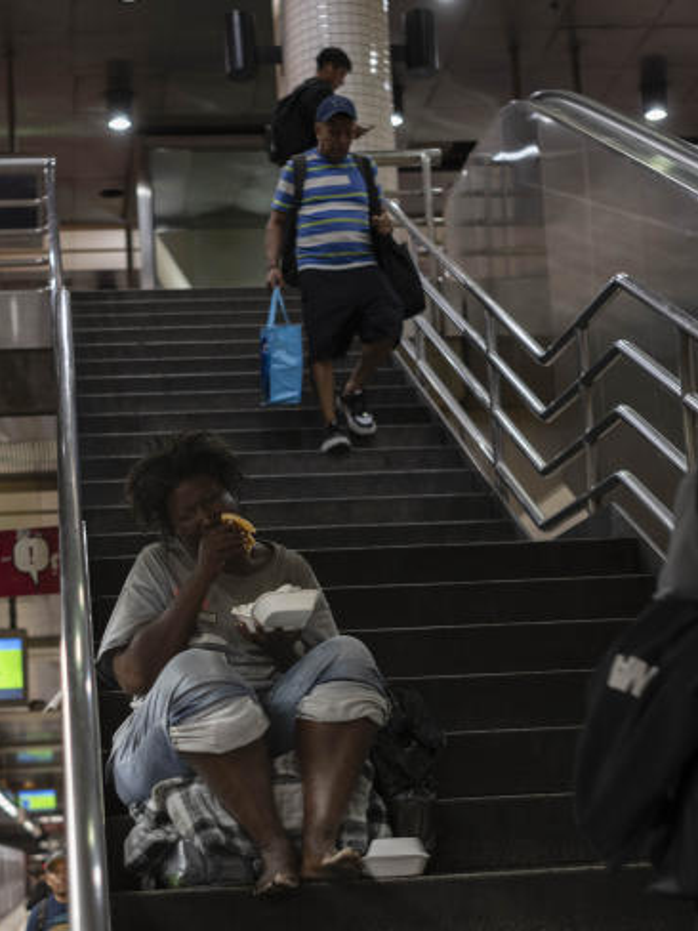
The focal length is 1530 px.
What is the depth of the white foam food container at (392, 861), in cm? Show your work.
Opposite edges: (362, 860), (429, 855)
Actual span ≈ 16.0 cm
Span in pixels = √((429 - 362)² + (860 - 855)²) = 67 px
Distance = focal length × actual span / span in pixels = 1530 × 16.0 / 67 = 365.4 cm
